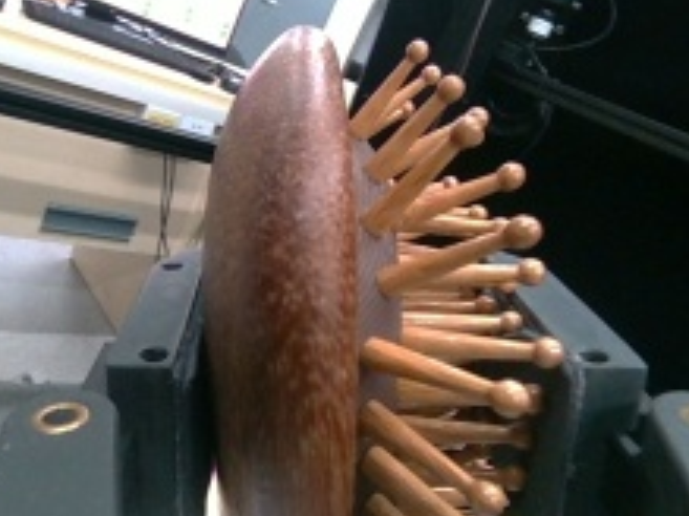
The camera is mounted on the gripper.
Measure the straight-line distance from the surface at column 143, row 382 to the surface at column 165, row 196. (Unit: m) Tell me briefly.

I get 1.51 m.

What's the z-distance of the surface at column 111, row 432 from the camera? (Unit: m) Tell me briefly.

Estimated at 0.07 m.

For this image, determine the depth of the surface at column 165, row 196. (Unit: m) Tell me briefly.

Maybe 1.53 m.

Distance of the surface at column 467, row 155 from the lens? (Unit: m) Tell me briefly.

The depth is 1.49 m.

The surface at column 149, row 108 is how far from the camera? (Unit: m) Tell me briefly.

Looks like 1.32 m.

